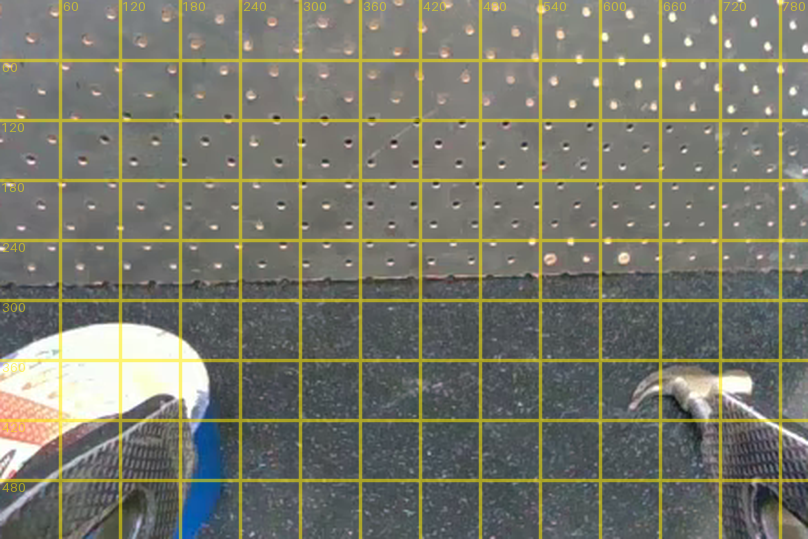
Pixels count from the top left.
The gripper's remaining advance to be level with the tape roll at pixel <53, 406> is 109 millimetres.
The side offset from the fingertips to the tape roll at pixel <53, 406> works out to 172 millimetres to the left.
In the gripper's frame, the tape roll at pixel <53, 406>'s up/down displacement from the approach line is 117 millimetres down.
